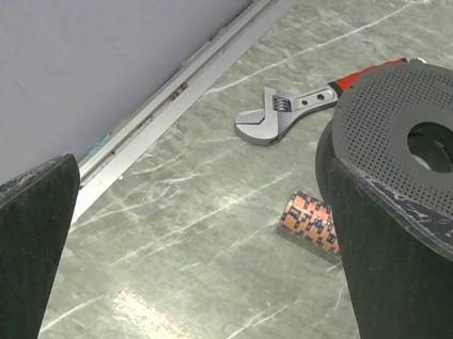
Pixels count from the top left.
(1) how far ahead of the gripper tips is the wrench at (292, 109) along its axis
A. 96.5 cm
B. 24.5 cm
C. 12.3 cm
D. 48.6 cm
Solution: B. 24.5 cm
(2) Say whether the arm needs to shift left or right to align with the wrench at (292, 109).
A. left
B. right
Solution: B. right
